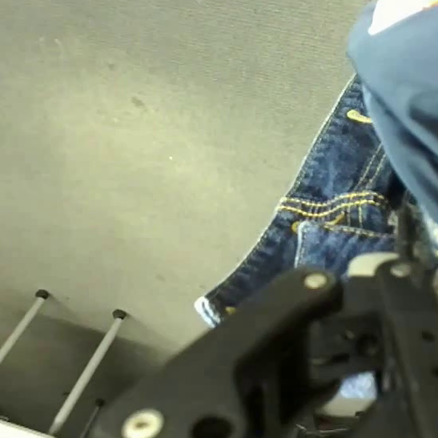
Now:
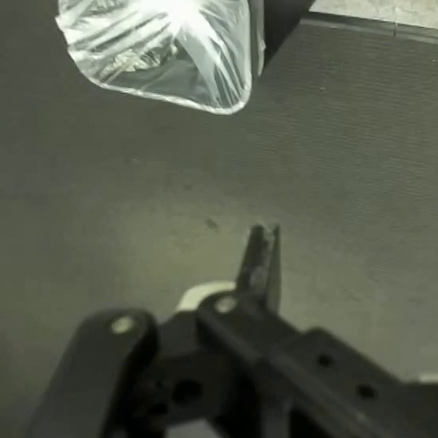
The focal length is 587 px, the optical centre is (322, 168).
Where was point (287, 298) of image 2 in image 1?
[215, 170]
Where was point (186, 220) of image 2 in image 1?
[114, 100]
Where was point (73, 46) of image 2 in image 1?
out of view
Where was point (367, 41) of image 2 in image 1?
out of view
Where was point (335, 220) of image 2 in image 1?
[253, 95]
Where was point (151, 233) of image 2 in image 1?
[81, 114]
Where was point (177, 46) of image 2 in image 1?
out of view
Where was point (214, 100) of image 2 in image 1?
out of view
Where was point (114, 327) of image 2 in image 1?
on the gripper
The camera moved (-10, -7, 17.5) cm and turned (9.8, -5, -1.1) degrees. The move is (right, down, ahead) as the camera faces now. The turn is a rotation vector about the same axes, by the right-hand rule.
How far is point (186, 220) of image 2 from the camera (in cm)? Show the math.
Same point in image 1: (114, 100)
Lens distortion: small
With the camera's turn undone = (114, 100) rotated by (-9.8, 5, 1.1) degrees = (171, 198)
Disparity in y = 198 - 220 = -22 px
Pixels from centre = 198 - 168 = 30 px
Depth = (focal length · move down - pixels from centre · move ahead) / disparity = (587 · (-7) - 30 · 17.5) / (-22) = (-4109 - 525) / (-22) = -4634 / (-22) = 210.6 cm
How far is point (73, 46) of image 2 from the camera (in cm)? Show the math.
Same point in image 1: out of view, so can't triangulate
Depth by eye ≈ 112.7 cm
